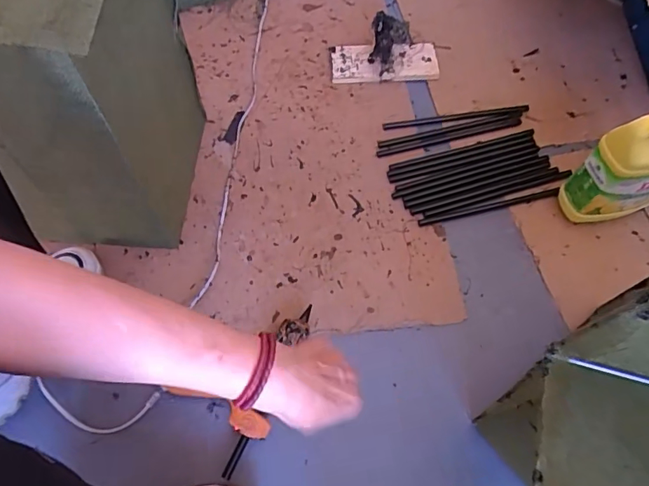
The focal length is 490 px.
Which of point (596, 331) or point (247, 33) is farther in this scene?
point (247, 33)

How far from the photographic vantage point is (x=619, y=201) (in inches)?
28.78

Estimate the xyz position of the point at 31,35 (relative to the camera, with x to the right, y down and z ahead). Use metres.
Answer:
(-0.222, -0.157, 0.366)

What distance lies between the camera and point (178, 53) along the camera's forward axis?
681mm

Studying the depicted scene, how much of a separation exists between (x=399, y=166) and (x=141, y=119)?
421 mm

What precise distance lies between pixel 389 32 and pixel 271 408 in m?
0.732

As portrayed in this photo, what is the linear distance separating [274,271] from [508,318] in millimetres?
353

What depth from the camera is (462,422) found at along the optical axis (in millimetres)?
663

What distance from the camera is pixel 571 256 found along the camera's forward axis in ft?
2.548

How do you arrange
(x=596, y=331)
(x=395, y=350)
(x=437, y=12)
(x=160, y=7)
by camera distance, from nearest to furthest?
(x=596, y=331), (x=160, y=7), (x=395, y=350), (x=437, y=12)

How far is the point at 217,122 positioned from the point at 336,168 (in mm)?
231

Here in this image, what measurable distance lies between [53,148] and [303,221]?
37.1cm

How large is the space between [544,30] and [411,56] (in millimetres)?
315

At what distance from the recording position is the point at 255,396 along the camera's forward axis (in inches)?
13.86

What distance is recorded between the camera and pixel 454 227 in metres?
0.796

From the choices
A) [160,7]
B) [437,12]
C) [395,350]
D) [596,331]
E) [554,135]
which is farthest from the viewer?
[437,12]

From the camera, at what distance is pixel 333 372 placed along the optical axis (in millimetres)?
415

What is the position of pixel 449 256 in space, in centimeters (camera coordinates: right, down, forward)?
(19.7, 2.1, 77.3)

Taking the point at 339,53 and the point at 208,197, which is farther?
the point at 339,53

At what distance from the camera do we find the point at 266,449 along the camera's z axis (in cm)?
63.3

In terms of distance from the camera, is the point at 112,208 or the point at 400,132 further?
the point at 400,132

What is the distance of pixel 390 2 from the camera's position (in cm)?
103.4

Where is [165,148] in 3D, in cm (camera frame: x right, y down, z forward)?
(-24.7, -14.7, 75.8)
